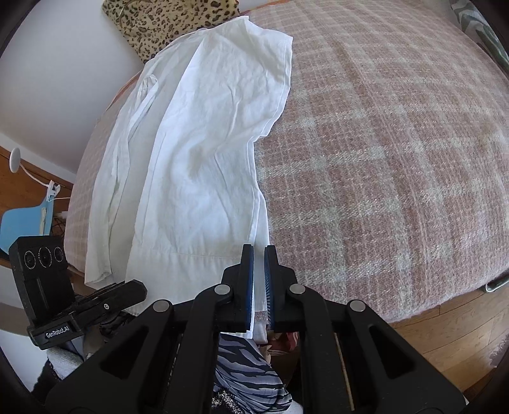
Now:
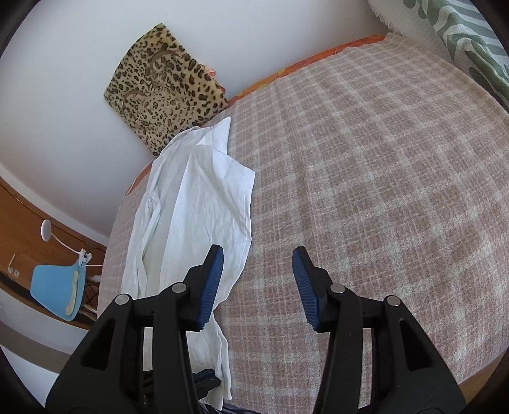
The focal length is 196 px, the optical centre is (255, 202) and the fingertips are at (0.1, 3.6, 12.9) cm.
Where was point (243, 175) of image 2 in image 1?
[282, 35]
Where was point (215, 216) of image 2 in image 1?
[240, 72]
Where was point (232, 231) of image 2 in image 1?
[265, 80]
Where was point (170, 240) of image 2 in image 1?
[173, 106]
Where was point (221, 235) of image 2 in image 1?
[249, 85]
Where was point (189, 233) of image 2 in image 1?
[201, 94]
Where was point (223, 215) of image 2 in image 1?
[252, 70]
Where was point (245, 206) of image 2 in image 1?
[286, 55]
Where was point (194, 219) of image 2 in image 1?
[209, 80]
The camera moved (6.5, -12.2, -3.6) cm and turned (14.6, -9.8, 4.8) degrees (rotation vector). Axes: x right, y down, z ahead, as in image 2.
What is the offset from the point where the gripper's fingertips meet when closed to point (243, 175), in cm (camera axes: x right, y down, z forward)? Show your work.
Same point in image 1: (282, 35)
Lens distortion: too large to triangulate
Depth: about 24.8 cm
Right of the camera = (x - centre x) * depth / focal length = (243 - 255) * 24.8 / 196 = -1.5 cm
Down from the camera = (y - centre y) * depth / focal length = (175 - 202) * 24.8 / 196 = -3.4 cm
Offset = (right, down, depth) - fingertips = (-1.5, -3.4, 24.8) - (0.1, 3.6, 12.9) = (-1.6, -7.0, 11.9) cm
Is that point where the fingertips would close? no
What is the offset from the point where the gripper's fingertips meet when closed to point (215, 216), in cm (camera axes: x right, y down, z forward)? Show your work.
Same point in image 1: (240, 72)
Lens distortion: too large to triangulate
Depth: about 26.9 cm
Right of the camera: about -5.7 cm
Down from the camera: about 2.1 cm
Offset = (right, down, depth) - fingertips = (-5.7, 2.1, 26.9) - (0.1, 3.6, 12.9) = (-5.8, -1.5, 14.0) cm
Is that point where the fingertips would close? no
